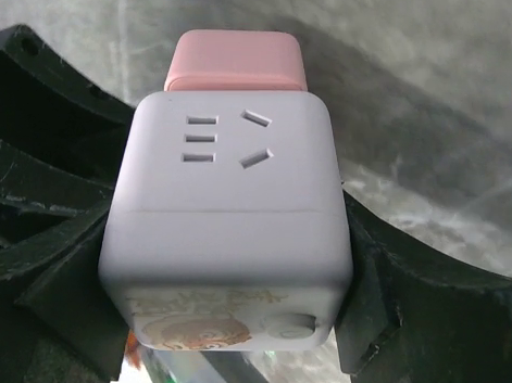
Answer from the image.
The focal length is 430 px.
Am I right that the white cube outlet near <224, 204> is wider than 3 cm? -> yes
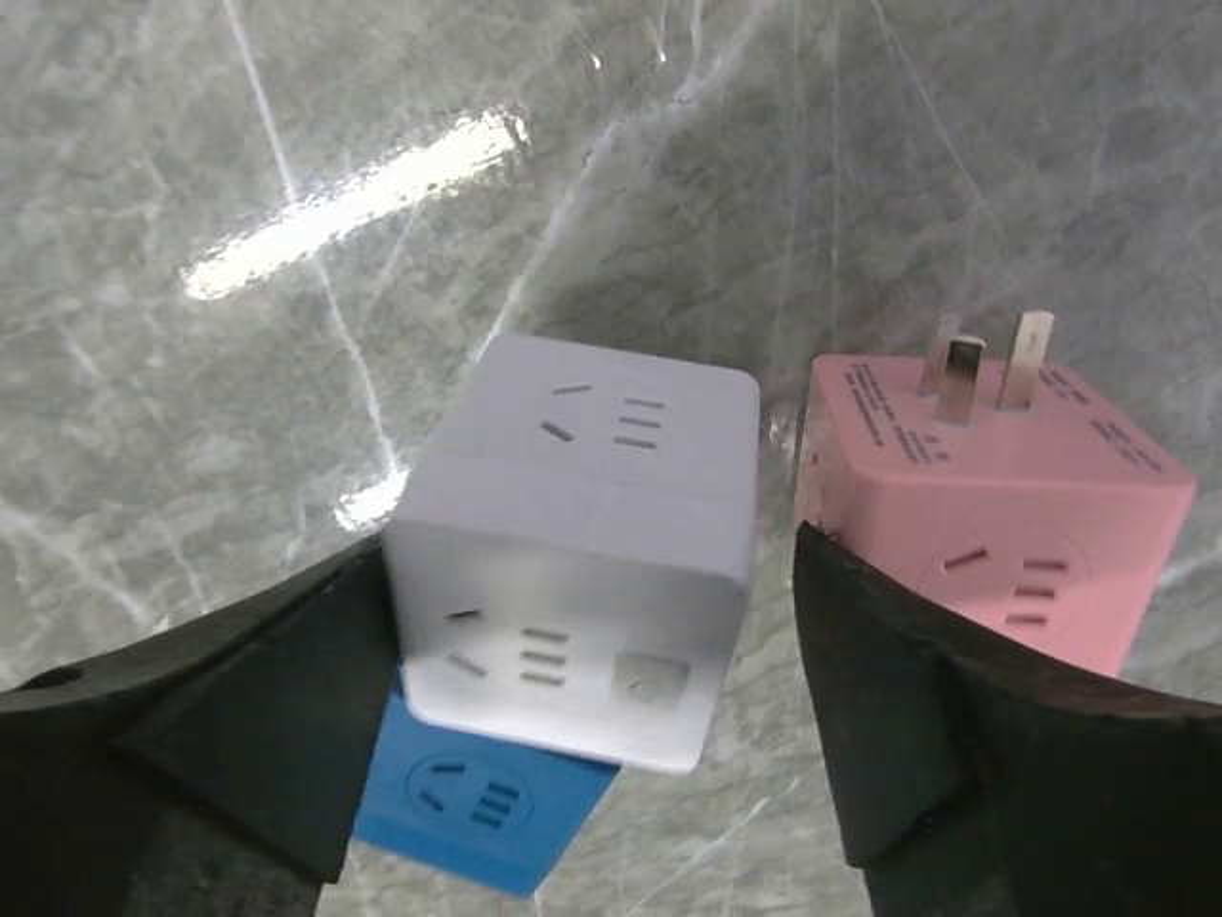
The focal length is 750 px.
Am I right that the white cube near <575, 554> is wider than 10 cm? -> no
